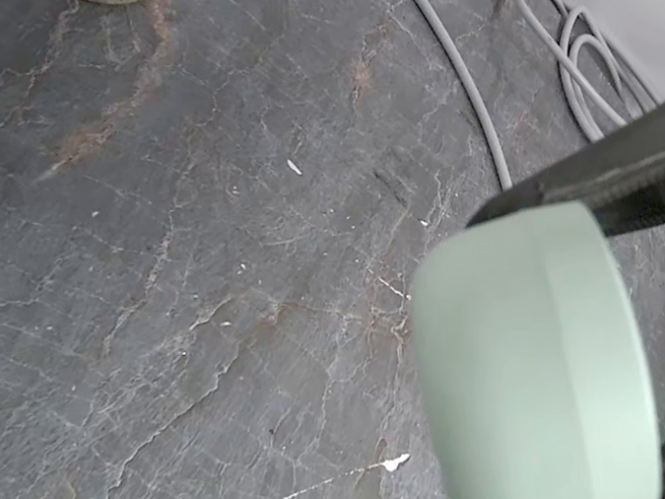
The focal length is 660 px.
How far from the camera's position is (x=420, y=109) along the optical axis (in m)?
0.43

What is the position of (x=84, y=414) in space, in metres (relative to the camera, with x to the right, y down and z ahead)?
(-0.086, 0.058, 0.276)

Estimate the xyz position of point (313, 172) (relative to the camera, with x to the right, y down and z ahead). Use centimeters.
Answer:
(-0.6, -3.8, 36.7)

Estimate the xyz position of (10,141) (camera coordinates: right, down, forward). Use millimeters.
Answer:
(-119, -39, 302)

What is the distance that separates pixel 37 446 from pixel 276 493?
89 mm

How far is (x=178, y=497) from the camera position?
27.8cm

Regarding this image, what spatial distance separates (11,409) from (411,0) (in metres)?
0.33

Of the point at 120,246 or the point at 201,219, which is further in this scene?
the point at 201,219

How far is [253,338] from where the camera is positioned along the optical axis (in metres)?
0.32

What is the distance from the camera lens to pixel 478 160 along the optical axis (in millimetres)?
436

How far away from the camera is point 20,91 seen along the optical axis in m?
0.31

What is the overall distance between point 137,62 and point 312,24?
109mm

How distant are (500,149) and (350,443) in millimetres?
230

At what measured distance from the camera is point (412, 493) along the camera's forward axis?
32.3cm

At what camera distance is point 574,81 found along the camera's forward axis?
509 millimetres

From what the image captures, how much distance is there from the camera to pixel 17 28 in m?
0.32

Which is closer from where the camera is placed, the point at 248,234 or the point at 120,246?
the point at 120,246

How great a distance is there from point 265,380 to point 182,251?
0.209 feet

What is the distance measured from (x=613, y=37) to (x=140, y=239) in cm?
48.8

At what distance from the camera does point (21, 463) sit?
261 millimetres
